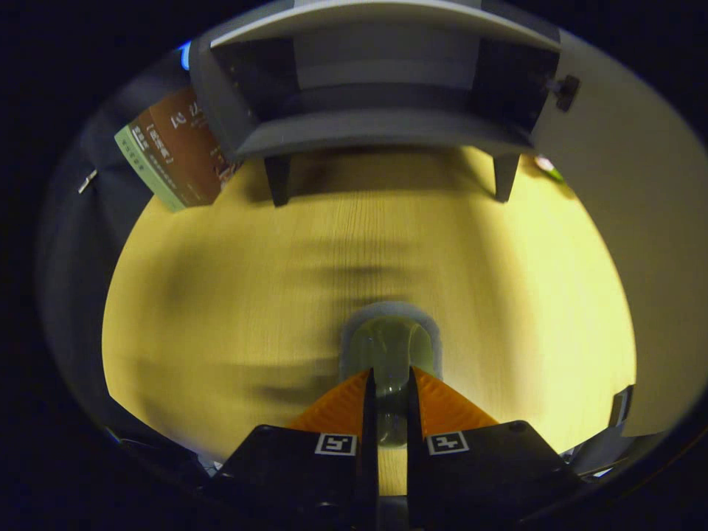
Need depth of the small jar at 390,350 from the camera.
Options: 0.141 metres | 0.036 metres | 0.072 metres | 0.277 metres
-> 0.141 metres
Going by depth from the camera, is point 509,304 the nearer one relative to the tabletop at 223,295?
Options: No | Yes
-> Yes
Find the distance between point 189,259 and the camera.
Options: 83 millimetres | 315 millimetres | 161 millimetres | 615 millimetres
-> 315 millimetres
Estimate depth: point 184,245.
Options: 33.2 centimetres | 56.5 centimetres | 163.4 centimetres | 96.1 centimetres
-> 33.2 centimetres
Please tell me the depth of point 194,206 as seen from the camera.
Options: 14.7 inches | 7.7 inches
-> 14.7 inches
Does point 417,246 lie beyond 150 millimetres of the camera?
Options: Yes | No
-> Yes
